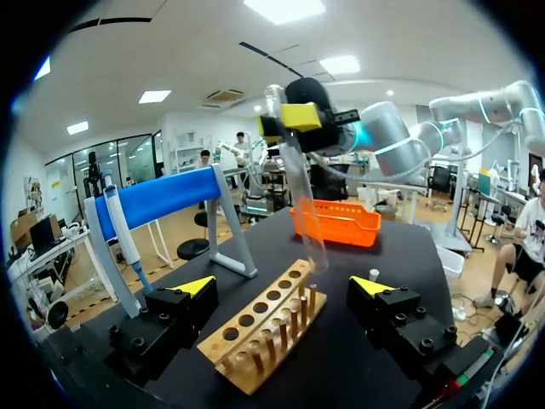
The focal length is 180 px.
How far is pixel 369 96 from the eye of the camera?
3.574 meters

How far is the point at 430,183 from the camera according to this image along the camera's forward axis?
2.884 m

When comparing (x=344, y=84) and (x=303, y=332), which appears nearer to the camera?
(x=303, y=332)

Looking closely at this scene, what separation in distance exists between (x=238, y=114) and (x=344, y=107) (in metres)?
3.388

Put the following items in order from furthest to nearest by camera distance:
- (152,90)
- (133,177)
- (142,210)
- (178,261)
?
1. (133,177)
2. (152,90)
3. (178,261)
4. (142,210)

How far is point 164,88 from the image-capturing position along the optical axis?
7.222 feet

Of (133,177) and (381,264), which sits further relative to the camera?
(133,177)

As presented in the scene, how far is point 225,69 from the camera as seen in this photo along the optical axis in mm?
2203

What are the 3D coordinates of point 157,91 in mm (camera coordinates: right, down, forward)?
(-2317, -2269, 2181)

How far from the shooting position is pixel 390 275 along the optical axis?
1.213ft

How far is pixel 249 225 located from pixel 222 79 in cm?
278.1

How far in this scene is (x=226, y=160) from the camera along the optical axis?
5029 millimetres

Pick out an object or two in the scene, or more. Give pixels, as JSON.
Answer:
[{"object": "rack", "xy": [256, 332]}, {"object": "tube", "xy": [304, 205]}]

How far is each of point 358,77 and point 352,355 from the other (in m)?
4.125

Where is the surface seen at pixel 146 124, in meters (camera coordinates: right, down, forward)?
(-4.073, -2.679, 3.849)

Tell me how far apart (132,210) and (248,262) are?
28.4 centimetres

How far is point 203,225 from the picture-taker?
152.0cm

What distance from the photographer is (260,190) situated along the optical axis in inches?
122.24
